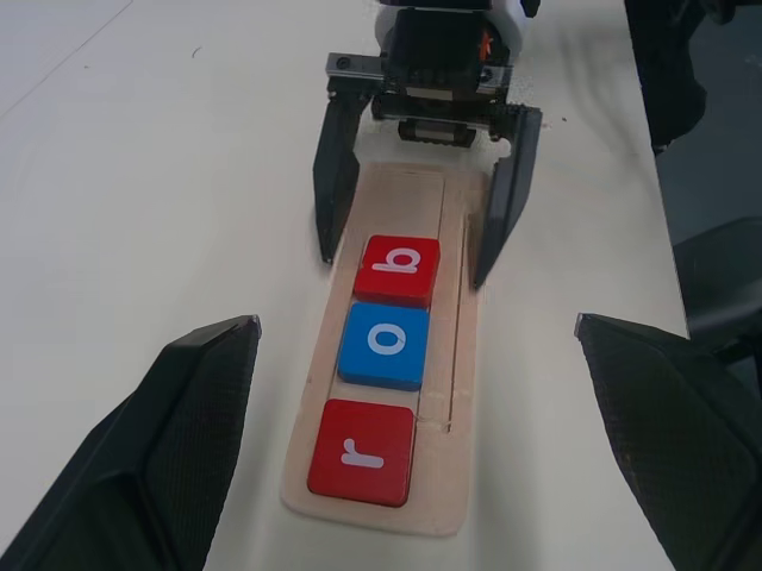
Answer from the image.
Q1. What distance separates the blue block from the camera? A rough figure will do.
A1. 17 cm

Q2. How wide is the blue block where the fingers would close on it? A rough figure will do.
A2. 3 cm

